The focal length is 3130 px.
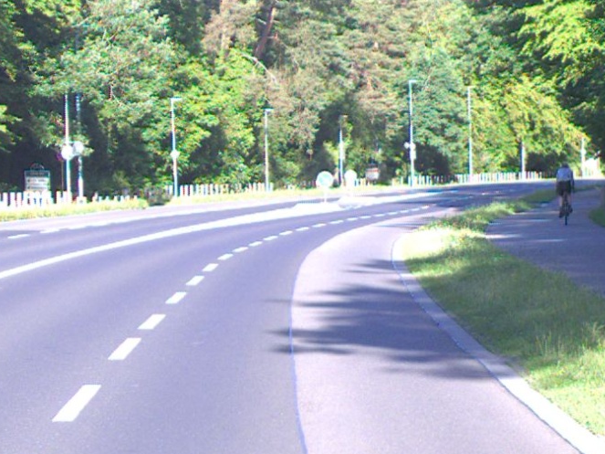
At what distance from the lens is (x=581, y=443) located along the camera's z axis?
17389 millimetres

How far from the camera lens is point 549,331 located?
91.7 ft

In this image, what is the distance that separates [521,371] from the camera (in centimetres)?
2351

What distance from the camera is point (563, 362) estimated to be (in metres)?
23.8
